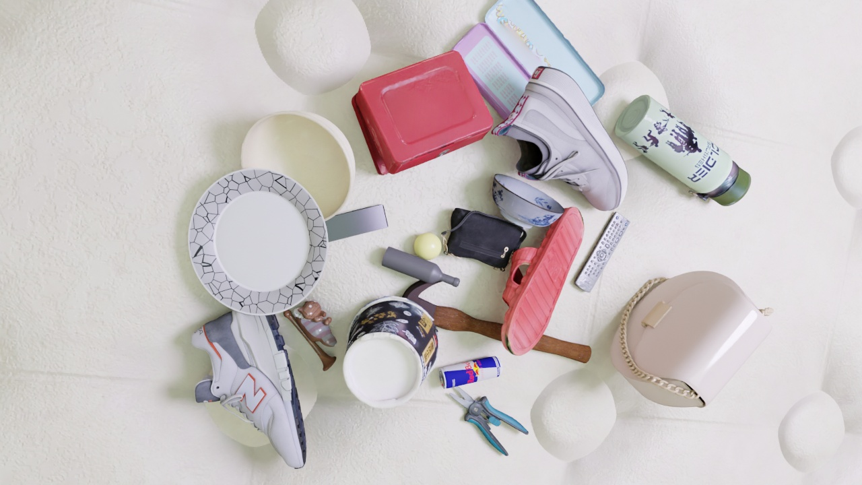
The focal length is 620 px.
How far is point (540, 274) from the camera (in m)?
0.893
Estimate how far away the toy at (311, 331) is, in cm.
86.6
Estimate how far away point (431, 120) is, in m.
0.789
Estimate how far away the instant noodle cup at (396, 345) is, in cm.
83.9
